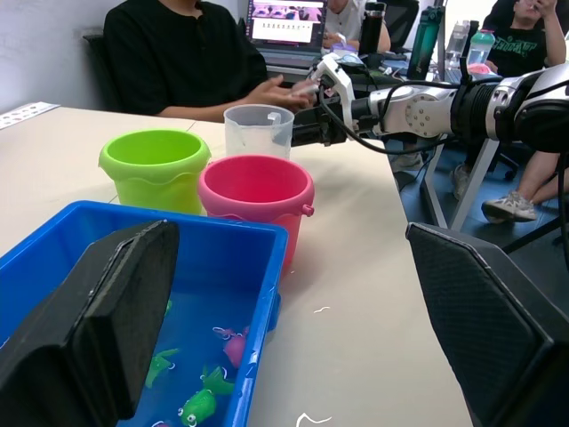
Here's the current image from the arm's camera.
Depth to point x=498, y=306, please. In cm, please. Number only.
6.3
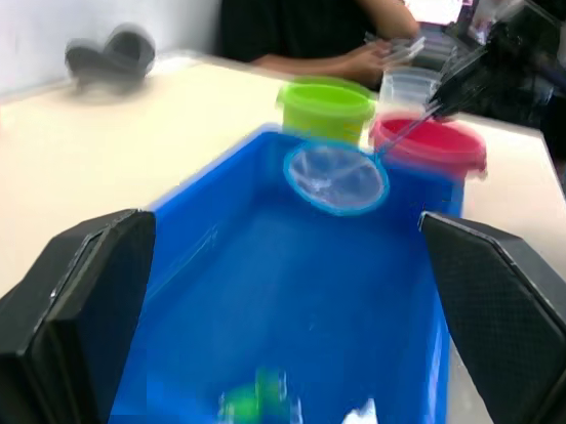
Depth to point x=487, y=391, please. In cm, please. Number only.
7.6
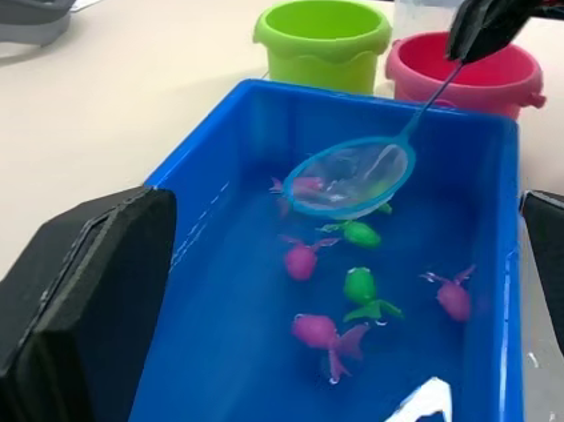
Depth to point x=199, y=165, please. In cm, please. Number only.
32.5
